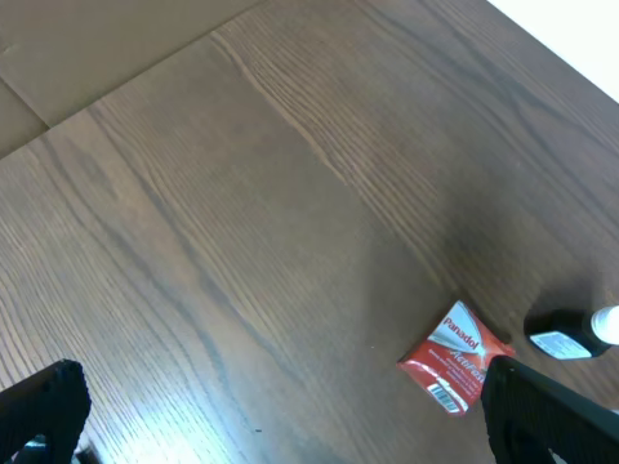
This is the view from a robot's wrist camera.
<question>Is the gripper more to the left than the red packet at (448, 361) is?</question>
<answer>yes</answer>
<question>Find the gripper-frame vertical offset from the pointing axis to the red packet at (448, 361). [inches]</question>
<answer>down by 8.3 in</answer>
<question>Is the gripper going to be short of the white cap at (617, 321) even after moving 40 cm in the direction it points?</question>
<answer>no</answer>
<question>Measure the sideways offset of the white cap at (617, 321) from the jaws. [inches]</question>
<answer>right by 10.8 in</answer>
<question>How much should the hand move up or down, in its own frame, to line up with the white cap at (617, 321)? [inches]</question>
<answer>down by 5.5 in</answer>
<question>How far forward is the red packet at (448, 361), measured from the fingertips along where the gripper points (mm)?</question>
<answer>roughly 231 mm</answer>
